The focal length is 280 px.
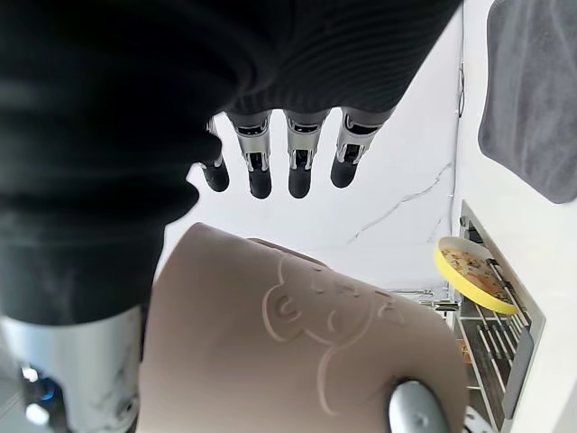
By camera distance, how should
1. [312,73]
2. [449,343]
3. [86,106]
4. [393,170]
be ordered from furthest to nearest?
[393,170] → [449,343] → [312,73] → [86,106]

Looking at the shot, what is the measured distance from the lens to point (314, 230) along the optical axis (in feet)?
3.08

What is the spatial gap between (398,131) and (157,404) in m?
0.80

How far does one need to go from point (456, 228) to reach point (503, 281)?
0.33m

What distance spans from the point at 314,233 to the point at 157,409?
0.88m

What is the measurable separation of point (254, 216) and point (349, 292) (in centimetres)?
88.2

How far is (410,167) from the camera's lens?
759mm

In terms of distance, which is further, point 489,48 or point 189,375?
point 489,48

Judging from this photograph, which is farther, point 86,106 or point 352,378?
point 352,378

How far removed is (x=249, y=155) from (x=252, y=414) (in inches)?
4.86

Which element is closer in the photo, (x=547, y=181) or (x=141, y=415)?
(x=141, y=415)

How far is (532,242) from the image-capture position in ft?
1.28

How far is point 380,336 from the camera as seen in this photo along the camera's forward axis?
0.296ft

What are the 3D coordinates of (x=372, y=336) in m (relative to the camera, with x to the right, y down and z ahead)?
(0.031, 0.033, 0.090)

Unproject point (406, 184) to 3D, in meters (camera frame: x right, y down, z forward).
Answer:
(0.362, -0.133, 0.785)

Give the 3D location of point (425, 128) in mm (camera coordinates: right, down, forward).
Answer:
(374, -259, 705)

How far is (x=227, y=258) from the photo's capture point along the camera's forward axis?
9.7cm

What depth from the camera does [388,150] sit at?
29.68 inches

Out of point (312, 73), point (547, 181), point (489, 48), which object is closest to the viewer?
point (312, 73)

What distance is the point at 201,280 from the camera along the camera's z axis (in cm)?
9.1

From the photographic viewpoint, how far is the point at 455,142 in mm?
702

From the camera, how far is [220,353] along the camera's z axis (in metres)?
0.08

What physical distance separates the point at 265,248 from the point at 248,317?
2.7 cm
